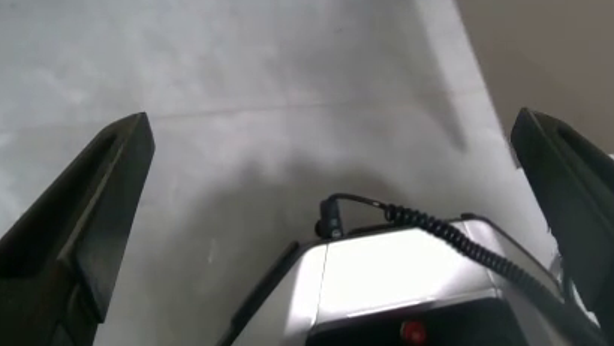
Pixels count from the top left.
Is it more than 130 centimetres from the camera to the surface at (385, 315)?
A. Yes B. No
B. No
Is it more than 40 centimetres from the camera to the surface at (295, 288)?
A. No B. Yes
B. Yes
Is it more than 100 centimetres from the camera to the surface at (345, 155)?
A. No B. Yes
A. No
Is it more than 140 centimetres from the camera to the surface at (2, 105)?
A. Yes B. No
B. No
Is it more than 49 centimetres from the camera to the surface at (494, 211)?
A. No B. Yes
B. Yes
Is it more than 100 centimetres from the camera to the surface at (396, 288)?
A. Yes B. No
B. No
